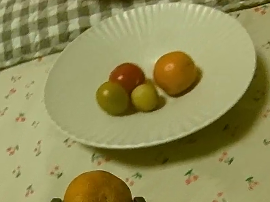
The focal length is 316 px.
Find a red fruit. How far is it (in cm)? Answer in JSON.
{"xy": [127, 73], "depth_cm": 30.3}
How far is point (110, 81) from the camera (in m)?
0.290
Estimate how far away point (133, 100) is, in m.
0.291
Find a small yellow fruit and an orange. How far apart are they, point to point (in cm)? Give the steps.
Small yellow fruit: pixel (145, 96), depth ≈ 28.5 cm
Orange: pixel (175, 72), depth ≈ 27.9 cm
Difference in the image plane ≈ 3.5 cm
Depth difference = 28.5 - 27.9 = 0.6 cm
Straight-line distance = √(difference in the image plane² + depth difference²) = √(3.5² + 0.6²) = 3.6 cm
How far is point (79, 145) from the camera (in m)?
0.300
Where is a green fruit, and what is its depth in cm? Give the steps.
Location: (112, 98)
Edge pixels: (100, 86), (125, 111)
Apparent size = √((125 - 100)² + (111 - 86)²) = 35 px
Real size ≈ 3.3 cm
Distance from the camera = focal length × real size / apparent size = 316 × 3.3 / 35 = 29.8 cm
